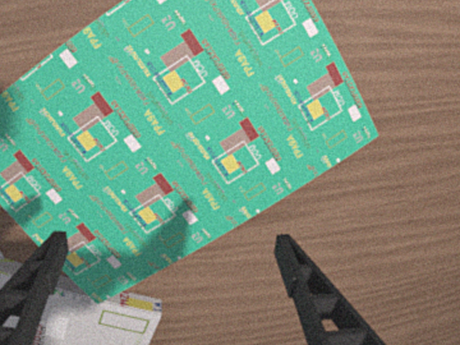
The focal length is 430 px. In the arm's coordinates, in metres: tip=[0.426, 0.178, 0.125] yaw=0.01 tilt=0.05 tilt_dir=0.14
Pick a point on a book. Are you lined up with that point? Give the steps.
Book: at (171, 115)
Spot straight below the gripper: (164, 143)
Offset right in the image ~ 0.004 m
Offset up in the image ~ 0.017 m
Image right, in the arm's axes = (cos(yaw), sin(yaw)) = (cos(0.01), sin(0.01)) = (1.000, 0.010)
Image up, in the arm's axes = (-sin(yaw), cos(yaw)) = (-0.010, 1.000)
Move = offset right * image right + offset up * image up = 0.004 * (1.000, 0.010) + 0.017 * (-0.010, 1.000) = (0.004, 0.017) m
Goal = tip + move = (0.426, 0.178) + (0.004, 0.017) = (0.430, 0.195) m
Length of the move = sqrt(0.004**2 + 0.017**2) = 0.017 m
Lined up (within 0.02 m)? 0.017 < 0.02, so yes
